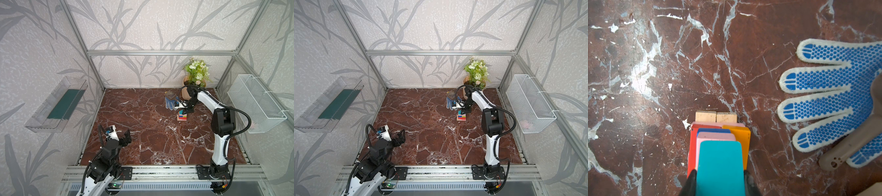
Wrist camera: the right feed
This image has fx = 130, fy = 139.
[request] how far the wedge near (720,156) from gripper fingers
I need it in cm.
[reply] 1.5
